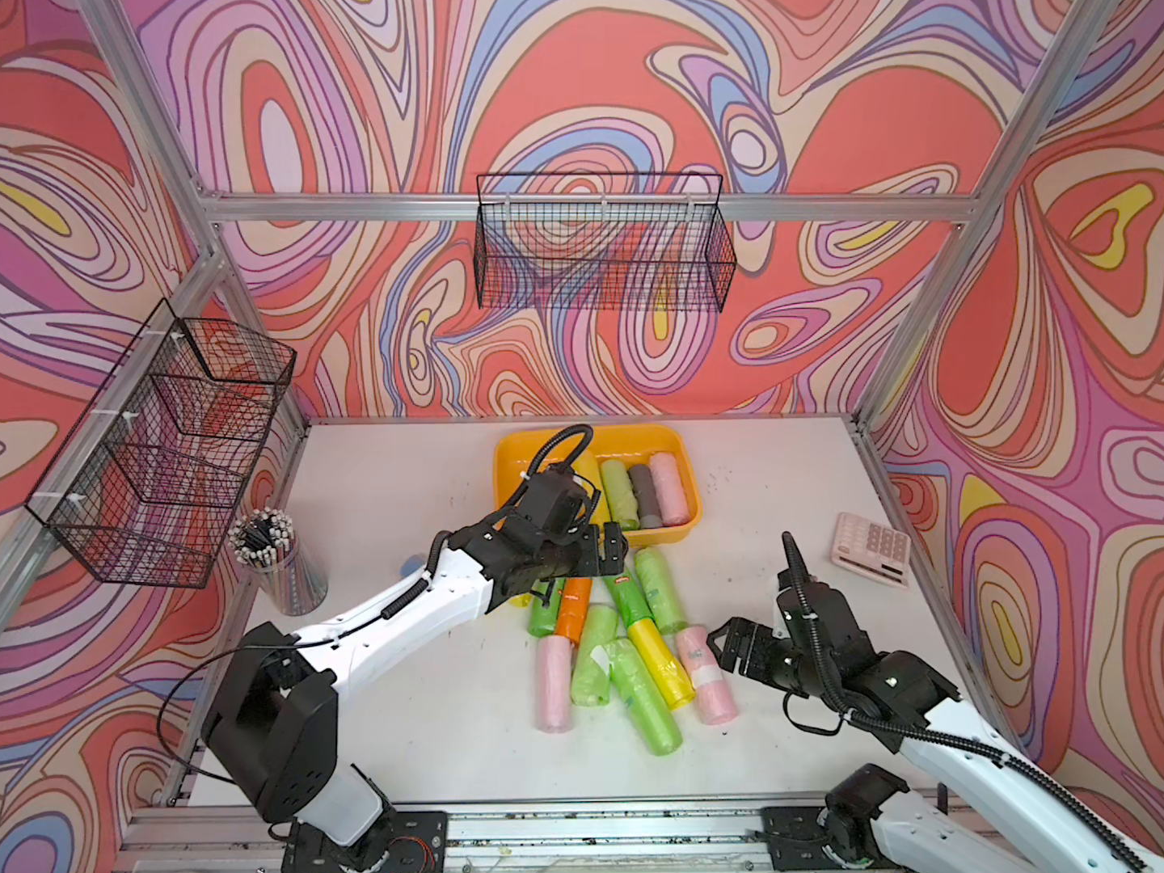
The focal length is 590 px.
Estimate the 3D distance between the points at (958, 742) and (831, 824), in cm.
24.9
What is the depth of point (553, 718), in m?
0.810
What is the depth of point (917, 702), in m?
0.538
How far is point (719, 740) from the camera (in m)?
0.829
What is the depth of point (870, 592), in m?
0.958
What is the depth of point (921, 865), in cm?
59.5
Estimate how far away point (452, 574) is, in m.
0.551
